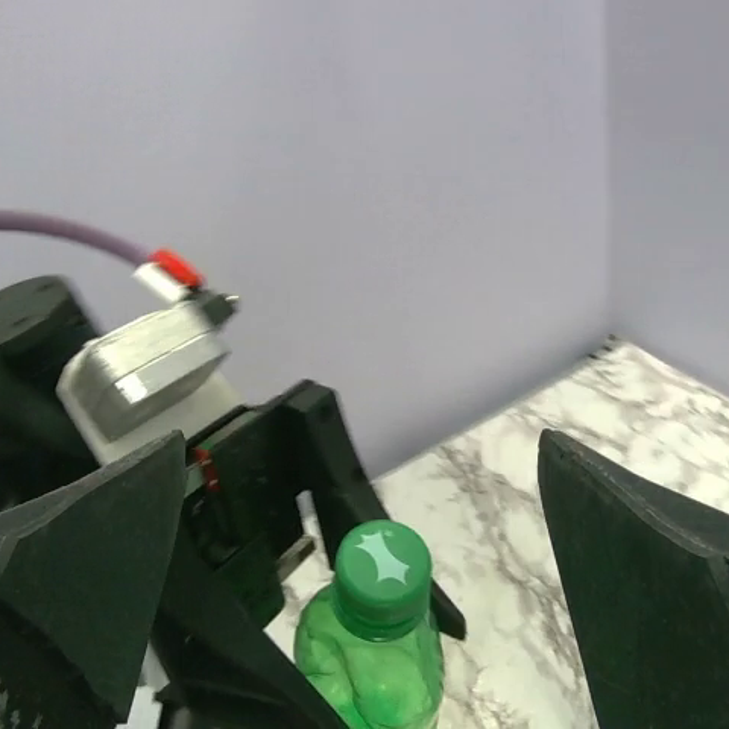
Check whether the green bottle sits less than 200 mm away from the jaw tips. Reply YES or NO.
YES

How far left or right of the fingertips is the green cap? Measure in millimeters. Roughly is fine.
right by 6 mm

